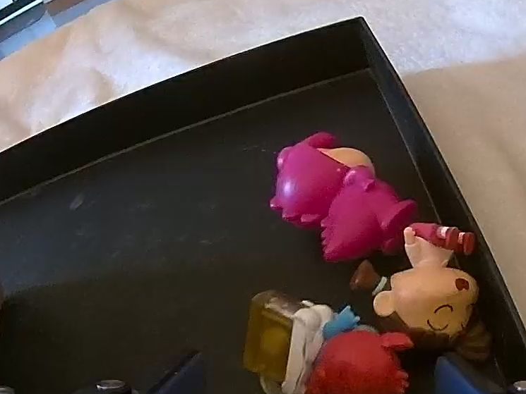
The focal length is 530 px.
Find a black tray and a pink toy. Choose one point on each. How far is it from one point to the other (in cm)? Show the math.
Black tray: pixel (129, 228), depth ≈ 24.7 cm
Pink toy: pixel (368, 218), depth ≈ 18.1 cm
Gap in the image plane ≈ 11.0 cm
Depth gap = 24.7 - 18.1 = 6.6 cm
Distance = sqrt(gap in the image plane^2 + depth gap^2) = sqrt(11.0^2 + 6.6^2) = 12.8 cm
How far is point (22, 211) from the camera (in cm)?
28.5
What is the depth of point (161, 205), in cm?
25.1
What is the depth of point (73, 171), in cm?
29.4
